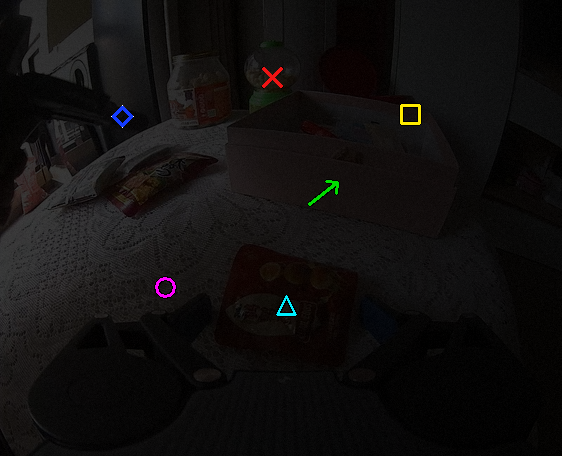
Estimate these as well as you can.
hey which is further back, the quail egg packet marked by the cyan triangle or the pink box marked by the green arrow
pink box
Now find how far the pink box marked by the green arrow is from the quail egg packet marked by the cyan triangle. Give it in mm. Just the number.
118
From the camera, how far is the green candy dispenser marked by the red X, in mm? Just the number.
327
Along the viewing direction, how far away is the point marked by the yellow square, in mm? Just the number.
304
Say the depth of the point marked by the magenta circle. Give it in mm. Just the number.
166
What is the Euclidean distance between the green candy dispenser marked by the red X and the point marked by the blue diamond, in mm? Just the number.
233
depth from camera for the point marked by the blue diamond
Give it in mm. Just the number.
171
